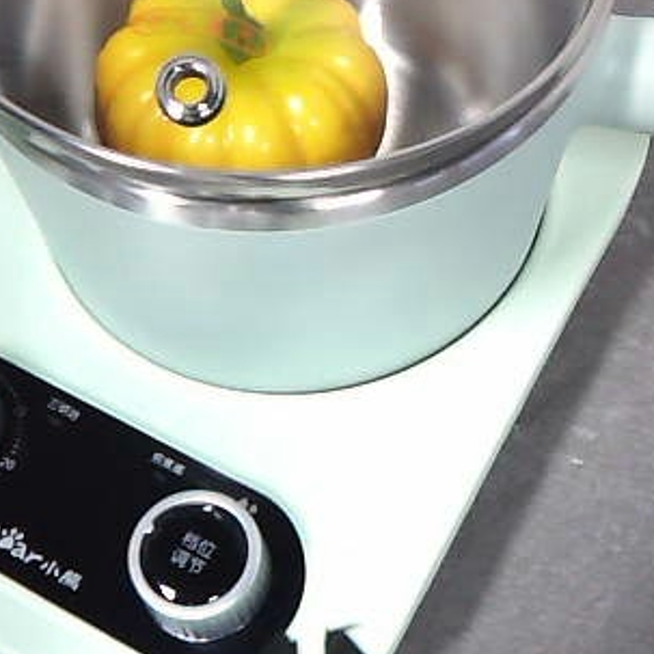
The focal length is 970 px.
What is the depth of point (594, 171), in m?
0.299
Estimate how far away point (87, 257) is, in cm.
23.9
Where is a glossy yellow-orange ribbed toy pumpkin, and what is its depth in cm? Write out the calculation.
Pixel: (240, 72)
Endpoints: (96, 69), (383, 69)
Size in pixels = 383 - 96 = 287 px
Physical size ≈ 7.6 cm
Distance from the camera = focal length × physical size / size in pixels = 970 × 7.6 / 287 = 25.7 cm
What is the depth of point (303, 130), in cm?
24.5
